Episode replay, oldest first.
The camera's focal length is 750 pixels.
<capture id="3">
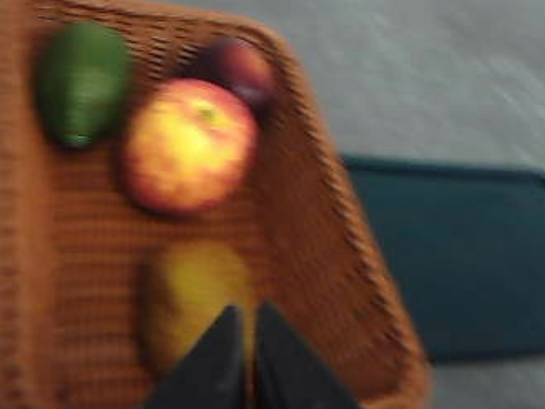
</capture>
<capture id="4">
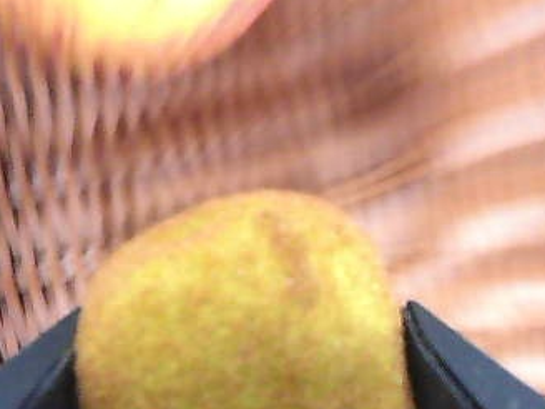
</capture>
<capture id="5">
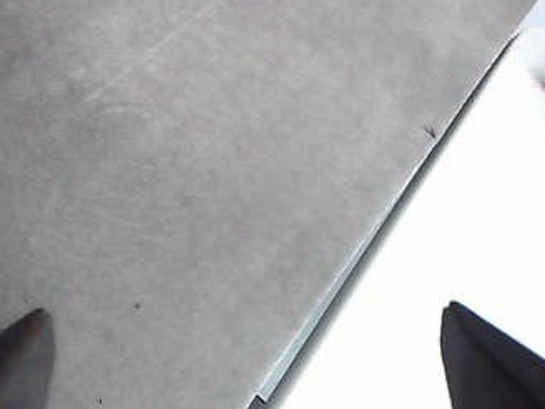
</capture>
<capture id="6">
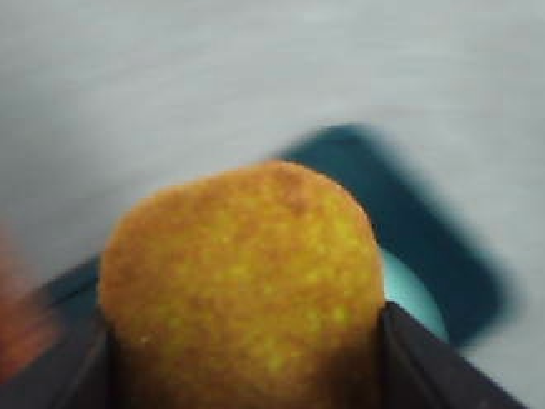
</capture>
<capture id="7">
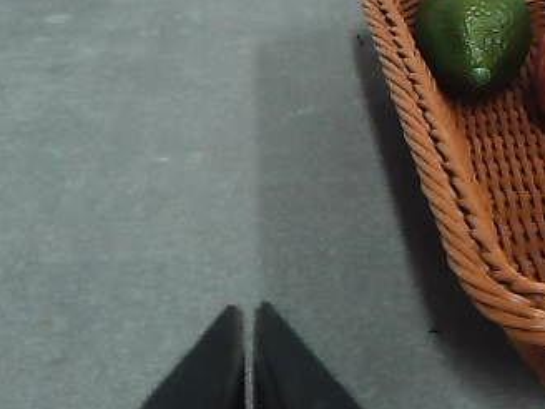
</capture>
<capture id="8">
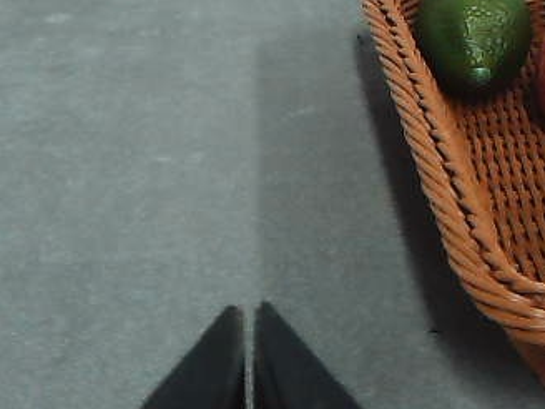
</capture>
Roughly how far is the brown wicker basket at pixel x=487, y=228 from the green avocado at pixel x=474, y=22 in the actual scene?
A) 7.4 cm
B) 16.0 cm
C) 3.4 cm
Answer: B
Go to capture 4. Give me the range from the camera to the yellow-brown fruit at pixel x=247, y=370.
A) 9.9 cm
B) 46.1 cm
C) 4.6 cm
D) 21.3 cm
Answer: A
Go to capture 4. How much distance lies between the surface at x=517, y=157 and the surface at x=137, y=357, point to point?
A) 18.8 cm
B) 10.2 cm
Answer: B
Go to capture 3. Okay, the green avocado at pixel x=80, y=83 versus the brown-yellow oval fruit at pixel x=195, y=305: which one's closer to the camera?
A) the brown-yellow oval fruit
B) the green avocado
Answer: A
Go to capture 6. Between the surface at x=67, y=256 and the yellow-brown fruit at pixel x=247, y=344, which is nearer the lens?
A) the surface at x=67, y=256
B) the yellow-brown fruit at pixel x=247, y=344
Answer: B
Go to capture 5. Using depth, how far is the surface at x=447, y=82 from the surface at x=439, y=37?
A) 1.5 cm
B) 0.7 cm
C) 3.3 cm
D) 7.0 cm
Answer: C
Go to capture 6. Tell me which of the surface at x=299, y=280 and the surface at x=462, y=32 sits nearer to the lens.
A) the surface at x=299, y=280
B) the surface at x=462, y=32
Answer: A
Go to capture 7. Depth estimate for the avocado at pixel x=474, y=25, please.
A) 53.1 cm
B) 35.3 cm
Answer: B
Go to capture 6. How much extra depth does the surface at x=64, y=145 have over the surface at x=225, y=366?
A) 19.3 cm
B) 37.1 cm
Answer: B
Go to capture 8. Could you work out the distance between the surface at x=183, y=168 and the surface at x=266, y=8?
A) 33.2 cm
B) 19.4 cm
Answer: B
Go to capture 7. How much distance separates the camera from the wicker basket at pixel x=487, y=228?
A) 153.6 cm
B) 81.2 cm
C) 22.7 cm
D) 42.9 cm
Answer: C
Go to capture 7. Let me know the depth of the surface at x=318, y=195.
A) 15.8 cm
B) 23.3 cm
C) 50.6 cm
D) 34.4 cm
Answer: D
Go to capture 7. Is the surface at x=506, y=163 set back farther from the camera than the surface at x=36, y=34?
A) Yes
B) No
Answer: B
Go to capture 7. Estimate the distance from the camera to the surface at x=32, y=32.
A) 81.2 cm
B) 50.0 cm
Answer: B
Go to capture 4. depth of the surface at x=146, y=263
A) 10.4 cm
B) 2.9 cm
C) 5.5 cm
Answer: A
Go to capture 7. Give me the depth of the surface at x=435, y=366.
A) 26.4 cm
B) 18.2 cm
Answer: A
